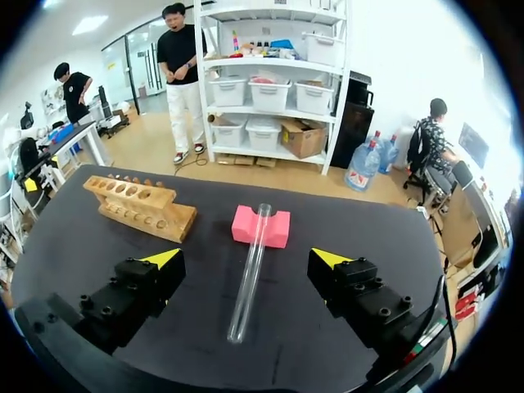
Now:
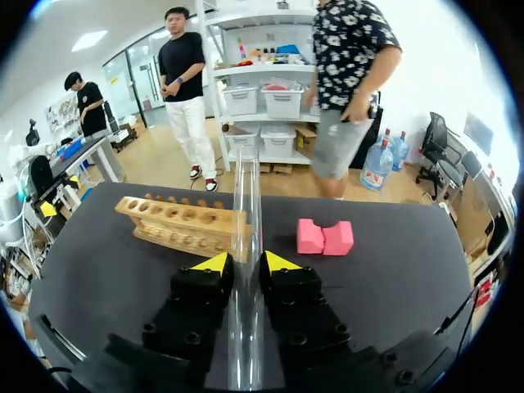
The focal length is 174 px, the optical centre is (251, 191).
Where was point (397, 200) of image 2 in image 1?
[378, 201]
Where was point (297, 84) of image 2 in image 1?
[285, 79]
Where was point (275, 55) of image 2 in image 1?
[268, 49]
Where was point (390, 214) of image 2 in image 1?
[351, 212]
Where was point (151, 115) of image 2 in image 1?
[145, 102]
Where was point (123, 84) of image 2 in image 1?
[119, 70]
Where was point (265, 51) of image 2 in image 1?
[259, 44]
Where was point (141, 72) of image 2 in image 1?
[138, 59]
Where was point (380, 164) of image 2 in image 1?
[365, 165]
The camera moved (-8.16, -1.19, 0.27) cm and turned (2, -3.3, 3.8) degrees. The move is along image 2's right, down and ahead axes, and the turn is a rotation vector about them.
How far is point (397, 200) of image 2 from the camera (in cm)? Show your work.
In image 1: (378, 201)
Lens distortion: too large to triangulate
Depth ~ 121.8 cm
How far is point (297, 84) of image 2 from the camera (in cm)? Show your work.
In image 1: (285, 79)
Lens distortion: too large to triangulate
Depth ~ 101.6 cm
